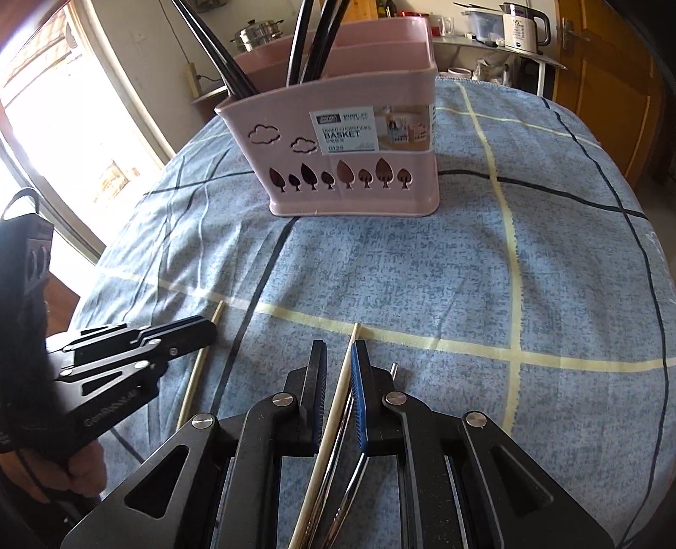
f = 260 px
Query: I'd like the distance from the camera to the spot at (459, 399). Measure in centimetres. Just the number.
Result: 11.3
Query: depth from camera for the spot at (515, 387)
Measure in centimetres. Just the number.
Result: 10.5
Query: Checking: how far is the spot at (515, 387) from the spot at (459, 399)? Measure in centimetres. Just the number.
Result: 3.3
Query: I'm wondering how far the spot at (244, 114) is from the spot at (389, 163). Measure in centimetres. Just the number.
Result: 10.2
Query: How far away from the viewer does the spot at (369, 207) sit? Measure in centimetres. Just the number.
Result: 19.0
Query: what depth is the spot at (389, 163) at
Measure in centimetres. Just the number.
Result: 15.4
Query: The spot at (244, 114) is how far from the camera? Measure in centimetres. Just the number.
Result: 13.6
